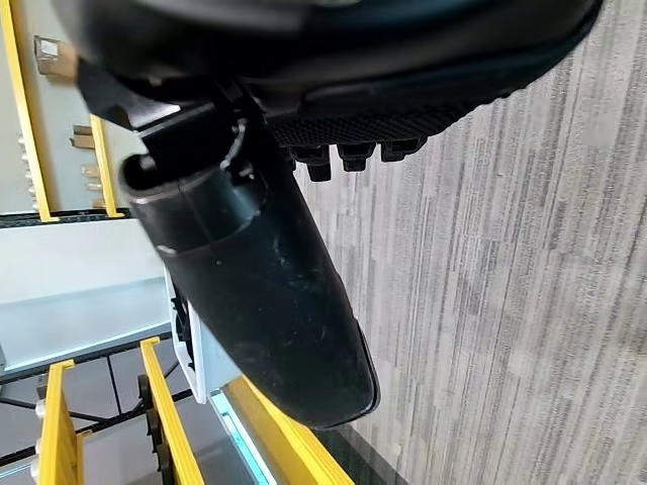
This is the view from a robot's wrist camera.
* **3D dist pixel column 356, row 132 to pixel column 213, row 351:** 43.9 in
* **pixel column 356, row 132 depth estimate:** 2.9 in
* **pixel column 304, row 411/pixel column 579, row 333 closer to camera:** pixel column 304, row 411
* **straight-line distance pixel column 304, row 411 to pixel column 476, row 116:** 29.0 in
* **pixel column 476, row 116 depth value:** 25.2 in
